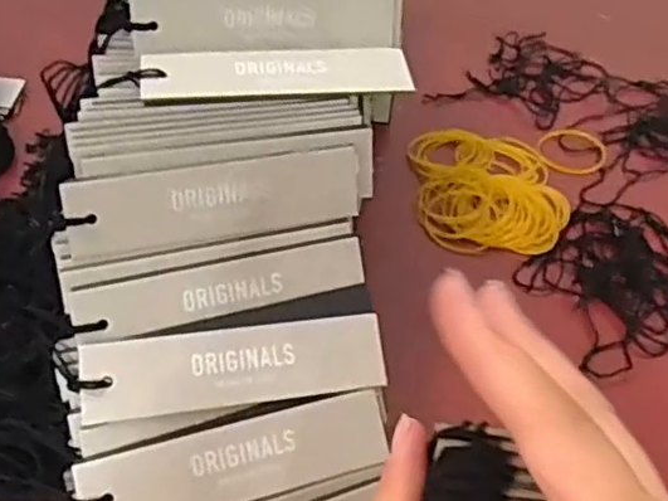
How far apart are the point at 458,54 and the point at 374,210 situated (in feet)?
0.60

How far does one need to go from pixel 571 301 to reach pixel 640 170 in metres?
0.14

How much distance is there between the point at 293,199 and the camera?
1.113ft

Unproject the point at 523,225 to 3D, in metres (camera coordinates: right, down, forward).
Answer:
(0.114, -0.015, 0.462)

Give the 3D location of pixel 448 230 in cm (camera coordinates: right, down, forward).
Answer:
(6.9, -1.2, 46.4)

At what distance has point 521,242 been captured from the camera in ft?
1.50

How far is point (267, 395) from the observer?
31.9 centimetres

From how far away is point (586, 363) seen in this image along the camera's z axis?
407 millimetres

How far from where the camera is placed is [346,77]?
14.36 inches

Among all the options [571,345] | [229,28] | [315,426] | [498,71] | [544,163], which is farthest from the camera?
[498,71]

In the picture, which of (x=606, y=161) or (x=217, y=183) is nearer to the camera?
(x=217, y=183)

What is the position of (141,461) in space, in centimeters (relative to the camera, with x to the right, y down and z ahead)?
(-7.6, 8.3, 30.1)

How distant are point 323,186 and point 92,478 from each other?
0.15 m

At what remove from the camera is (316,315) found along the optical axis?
33.4cm

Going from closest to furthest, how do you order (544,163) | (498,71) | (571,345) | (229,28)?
(229,28), (571,345), (544,163), (498,71)

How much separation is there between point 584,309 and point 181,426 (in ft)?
0.79

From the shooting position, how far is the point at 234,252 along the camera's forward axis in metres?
0.33

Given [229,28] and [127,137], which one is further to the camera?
[229,28]

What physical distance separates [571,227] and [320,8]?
21.3 centimetres

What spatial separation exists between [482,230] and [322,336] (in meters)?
0.17

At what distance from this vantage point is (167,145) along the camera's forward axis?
33.2cm

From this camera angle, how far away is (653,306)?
430 millimetres

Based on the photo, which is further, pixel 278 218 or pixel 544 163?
pixel 544 163
